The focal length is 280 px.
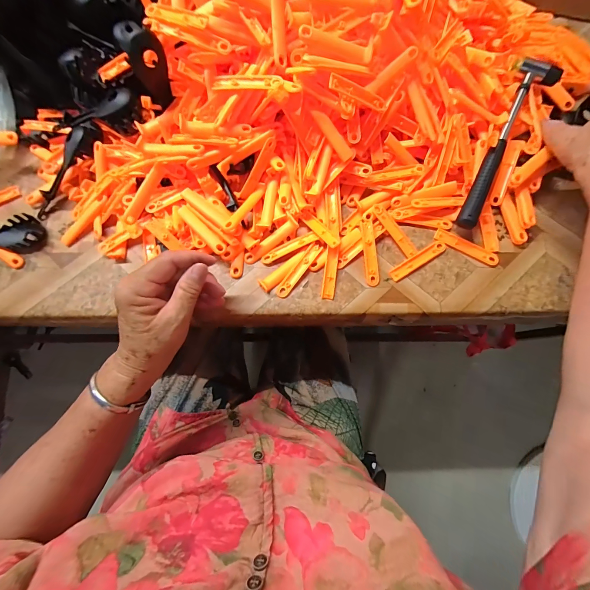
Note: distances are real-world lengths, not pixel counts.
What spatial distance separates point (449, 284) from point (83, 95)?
47.4cm

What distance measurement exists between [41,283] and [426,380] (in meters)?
1.12

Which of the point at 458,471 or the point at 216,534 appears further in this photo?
the point at 458,471

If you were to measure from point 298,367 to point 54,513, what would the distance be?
312mm

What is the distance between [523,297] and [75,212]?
54.4 cm

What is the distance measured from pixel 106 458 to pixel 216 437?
12.9cm

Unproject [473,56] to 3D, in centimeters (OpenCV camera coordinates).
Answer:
(20.3, -27.0, 32.3)

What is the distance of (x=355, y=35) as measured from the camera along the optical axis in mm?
319

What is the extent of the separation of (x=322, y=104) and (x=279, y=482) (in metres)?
0.38

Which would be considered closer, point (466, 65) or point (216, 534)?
point (216, 534)

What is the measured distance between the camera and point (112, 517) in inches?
8.47

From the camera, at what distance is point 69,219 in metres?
0.35

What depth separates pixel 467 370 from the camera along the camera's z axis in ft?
3.24

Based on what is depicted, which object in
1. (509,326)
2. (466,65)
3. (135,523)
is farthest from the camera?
(509,326)

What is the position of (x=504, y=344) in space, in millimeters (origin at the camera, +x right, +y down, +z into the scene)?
(646, 152, 876)

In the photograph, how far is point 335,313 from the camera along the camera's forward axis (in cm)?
32.8

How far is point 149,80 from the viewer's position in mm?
296

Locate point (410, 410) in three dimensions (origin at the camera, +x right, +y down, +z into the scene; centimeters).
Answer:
(43.1, 43.2, 106.5)

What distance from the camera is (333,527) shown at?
223mm

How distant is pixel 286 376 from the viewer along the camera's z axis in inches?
18.16

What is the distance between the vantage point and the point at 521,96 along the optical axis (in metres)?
0.33

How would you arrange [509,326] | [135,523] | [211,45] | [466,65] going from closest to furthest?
[135,523]
[211,45]
[466,65]
[509,326]

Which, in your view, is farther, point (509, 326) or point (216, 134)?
point (509, 326)
